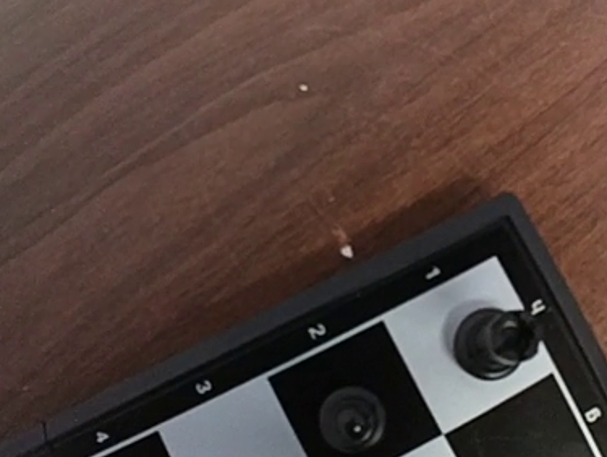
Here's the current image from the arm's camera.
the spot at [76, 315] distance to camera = 15.5 centimeters
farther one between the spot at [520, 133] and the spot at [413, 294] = the spot at [520, 133]
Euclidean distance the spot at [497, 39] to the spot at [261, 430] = 14.1 centimeters
